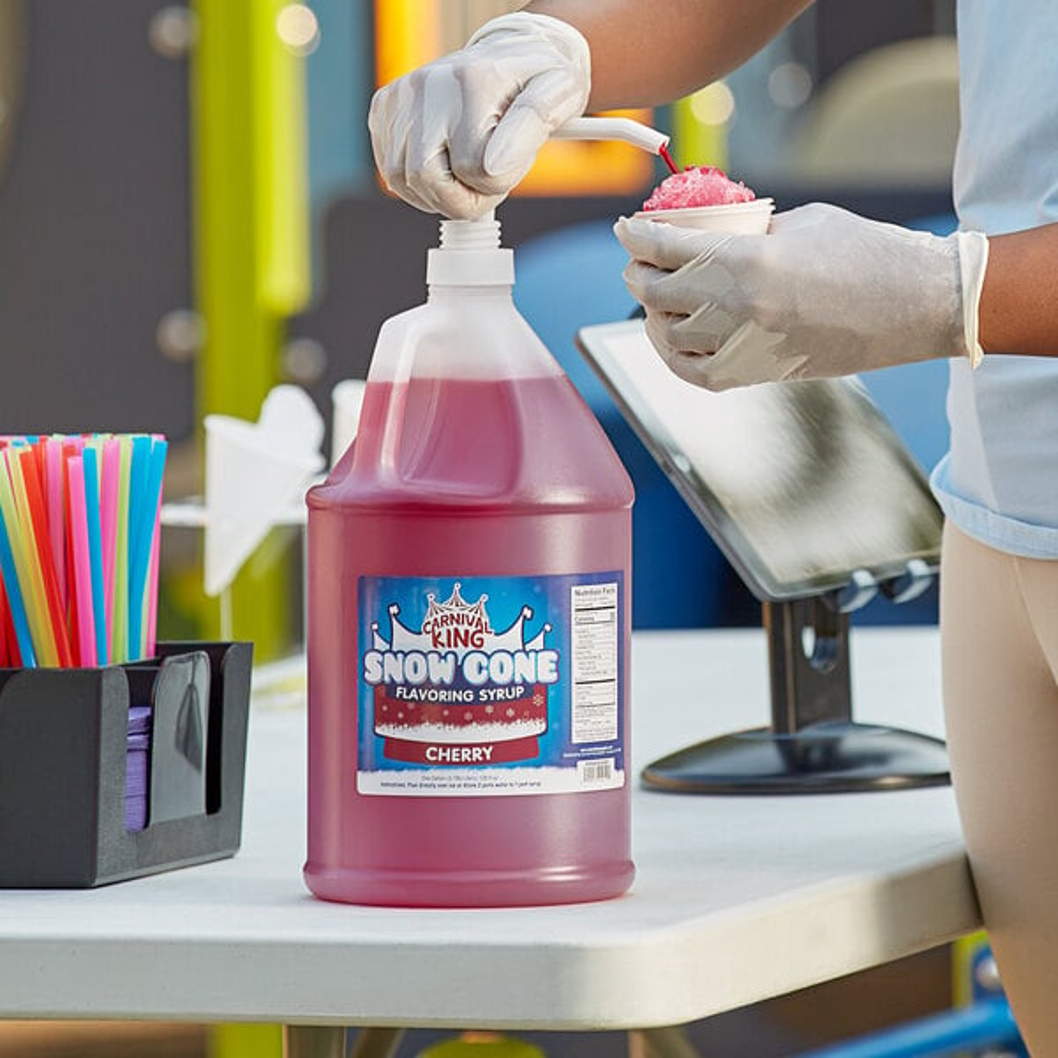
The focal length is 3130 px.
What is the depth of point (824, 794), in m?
1.820
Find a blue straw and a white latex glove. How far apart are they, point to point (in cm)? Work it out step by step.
Blue straw: pixel (143, 528), depth ≈ 156.8 cm
White latex glove: pixel (804, 295), depth ≈ 149.0 cm
Difference across the image ≈ 34.3 cm
Depth difference = 156.8 - 149.0 = 7.8 cm
Straight-line distance = √(difference across the image² + depth difference²) = √(34.3² + 7.8²) = 35.2 cm
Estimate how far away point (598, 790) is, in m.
1.473
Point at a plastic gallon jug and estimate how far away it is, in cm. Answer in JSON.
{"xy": [469, 616], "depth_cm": 144.3}
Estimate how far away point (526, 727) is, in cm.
144.8
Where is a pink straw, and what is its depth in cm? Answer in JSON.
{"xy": [81, 561], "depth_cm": 153.1}
